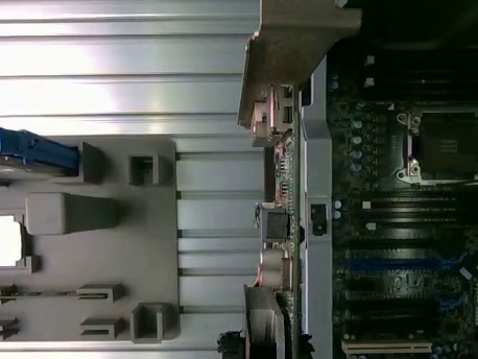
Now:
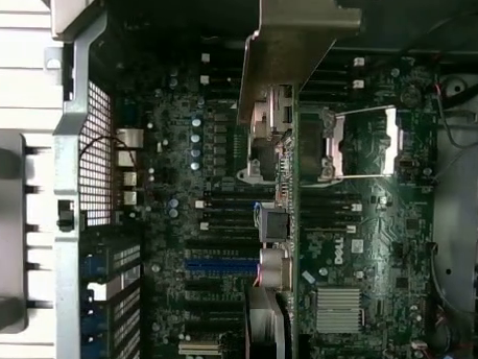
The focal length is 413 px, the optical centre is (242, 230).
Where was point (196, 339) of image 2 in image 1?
[359, 338]
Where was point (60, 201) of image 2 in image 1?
[313, 206]
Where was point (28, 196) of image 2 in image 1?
[178, 202]
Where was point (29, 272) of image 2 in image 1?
[181, 278]
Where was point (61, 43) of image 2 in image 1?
hidden
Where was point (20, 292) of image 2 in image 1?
[174, 298]
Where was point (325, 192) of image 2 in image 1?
out of view
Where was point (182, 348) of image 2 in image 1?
[347, 347]
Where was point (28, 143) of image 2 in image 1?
[178, 149]
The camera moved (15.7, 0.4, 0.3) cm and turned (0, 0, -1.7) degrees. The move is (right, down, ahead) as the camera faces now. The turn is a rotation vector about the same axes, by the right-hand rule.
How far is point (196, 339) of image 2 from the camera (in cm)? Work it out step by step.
In image 1: (359, 338)
Lens distortion: small
Without the rotation = (359, 338) rotated by (0, 0, 1.7) degrees = (356, 341)
Shift in x = 356 - 196 = 160 px
Pixels from centre = 356 - 242 = 114 px
Depth = (focal length * move right - pixels from centre * move ahead) / shift = (413 * 15.7 - 114 * 0.3) / 160 = (6484.1 - 34.2) / 160 = 6449.9 / 160 = 40.3 cm
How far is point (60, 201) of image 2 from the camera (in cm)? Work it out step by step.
In image 1: (313, 206)
Lens distortion: small
Without the rotation = (313, 206) rotated by (0, 0, 1.7) degrees = (314, 208)
Shift in x = 314 - 60 = 254 px
Pixels from centre = 314 - 242 = 72 px
Depth = (focal length * move right - pixels from centre * move ahead) / shift = (413 * 15.7 - 72 * 0.3) / 254 = (6484.1 - 21.6) / 254 = 6462.5 / 254 = 25.4 cm
